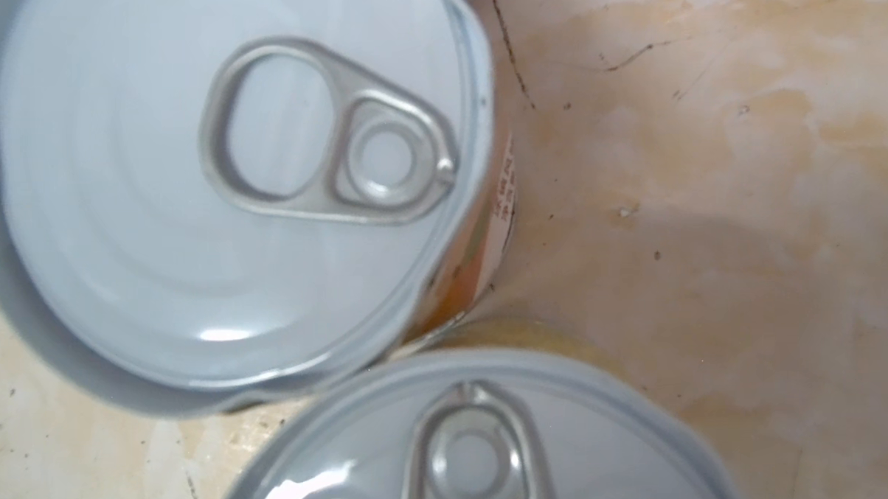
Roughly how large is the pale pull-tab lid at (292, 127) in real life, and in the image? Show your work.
Actual size: about 3.3 cm
Edges: (202, 118), (452, 143)
Size in pixels = sqrt((452 - 202)^2 + (143 - 118)^2) = 251 px
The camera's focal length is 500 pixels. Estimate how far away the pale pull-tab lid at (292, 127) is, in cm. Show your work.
Depth = focal length * actual size / size in pixels = 500 * 3.3 / 251 = 6.6 cm
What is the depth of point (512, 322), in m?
0.120
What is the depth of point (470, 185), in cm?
6.2
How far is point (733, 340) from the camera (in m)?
0.115
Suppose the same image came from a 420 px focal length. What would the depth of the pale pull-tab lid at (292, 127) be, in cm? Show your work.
Depth = focal length * actual size / size in pixels = 420 * 3.3 / 251 = 5.5 cm
